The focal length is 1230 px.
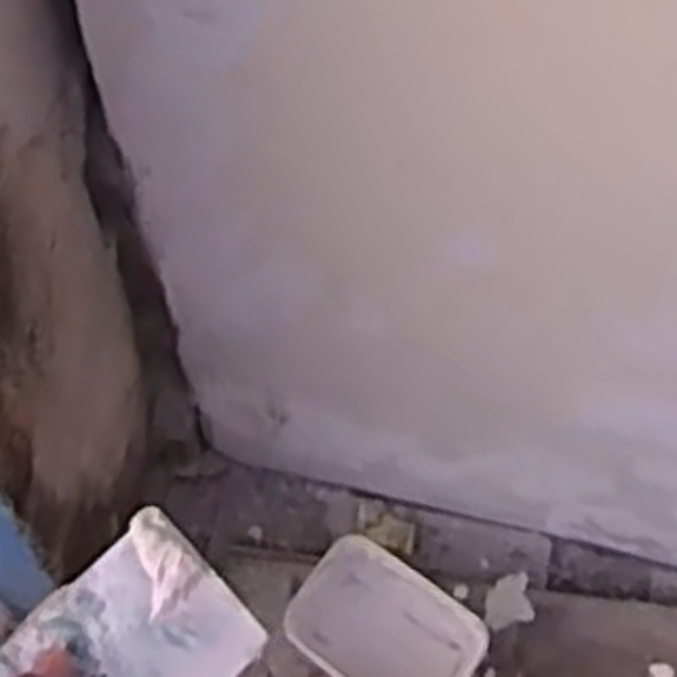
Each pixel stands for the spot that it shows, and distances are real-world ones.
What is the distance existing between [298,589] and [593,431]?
417 mm

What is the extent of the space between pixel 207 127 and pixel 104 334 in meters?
0.308

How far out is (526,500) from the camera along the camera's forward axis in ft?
4.672

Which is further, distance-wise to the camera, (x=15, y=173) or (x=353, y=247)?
(x=353, y=247)

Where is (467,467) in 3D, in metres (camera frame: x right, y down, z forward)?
(0.142, 0.139, 1.390)

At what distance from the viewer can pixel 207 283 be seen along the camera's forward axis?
43.60 inches

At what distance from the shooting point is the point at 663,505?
132.6cm

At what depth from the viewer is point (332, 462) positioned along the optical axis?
1.455m

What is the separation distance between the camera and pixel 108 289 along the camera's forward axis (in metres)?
1.098

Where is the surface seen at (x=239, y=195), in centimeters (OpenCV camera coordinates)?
(-7.8, -11.4, 96.4)

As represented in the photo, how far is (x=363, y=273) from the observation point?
1077 millimetres

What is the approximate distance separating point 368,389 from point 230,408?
183mm

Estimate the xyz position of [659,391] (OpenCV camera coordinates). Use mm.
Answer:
(296, 46, 1153)

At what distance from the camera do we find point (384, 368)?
4.050 ft

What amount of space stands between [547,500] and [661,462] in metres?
0.193

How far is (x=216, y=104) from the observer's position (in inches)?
32.92

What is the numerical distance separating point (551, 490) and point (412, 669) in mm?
267

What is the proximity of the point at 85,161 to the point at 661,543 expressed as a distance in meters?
0.841

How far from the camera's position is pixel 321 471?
1486mm
